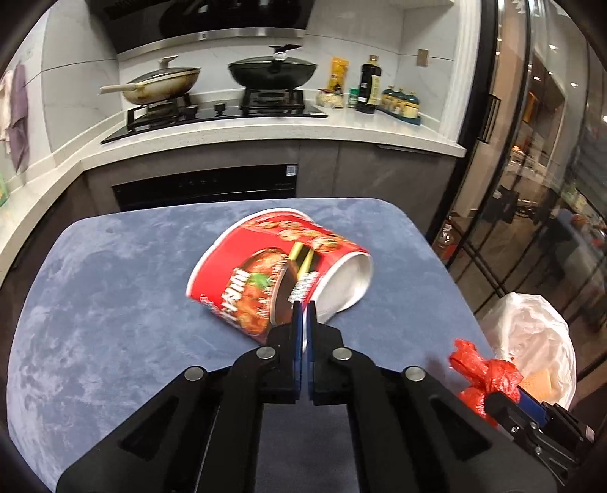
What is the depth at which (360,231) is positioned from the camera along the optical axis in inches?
13.47

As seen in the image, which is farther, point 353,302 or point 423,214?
point 423,214

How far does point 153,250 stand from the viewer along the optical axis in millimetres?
272

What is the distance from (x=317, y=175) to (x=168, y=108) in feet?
2.01

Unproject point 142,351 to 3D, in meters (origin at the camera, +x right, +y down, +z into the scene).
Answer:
(-0.159, 0.104, 0.172)

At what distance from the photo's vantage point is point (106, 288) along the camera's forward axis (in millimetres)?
214

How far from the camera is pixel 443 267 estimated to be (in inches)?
11.90

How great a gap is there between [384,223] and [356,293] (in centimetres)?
17.9

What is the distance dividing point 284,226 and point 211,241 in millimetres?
149

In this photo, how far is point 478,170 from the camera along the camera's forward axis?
73.0 cm

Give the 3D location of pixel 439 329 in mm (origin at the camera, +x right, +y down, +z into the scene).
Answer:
(156, 96, 225)

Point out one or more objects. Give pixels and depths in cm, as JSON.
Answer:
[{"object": "blue-covered table", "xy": [114, 284], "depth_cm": 22.0}, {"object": "red instant-noodle cup", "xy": [266, 266], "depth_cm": 17.0}, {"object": "kitchen counter", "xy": [266, 129], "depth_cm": 53.4}]

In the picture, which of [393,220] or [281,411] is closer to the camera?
[281,411]

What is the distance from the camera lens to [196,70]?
22.89 inches

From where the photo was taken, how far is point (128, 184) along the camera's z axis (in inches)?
20.74

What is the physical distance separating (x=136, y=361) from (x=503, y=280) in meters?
1.00

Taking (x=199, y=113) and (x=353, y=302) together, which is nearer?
(x=353, y=302)

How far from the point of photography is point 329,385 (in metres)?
0.07
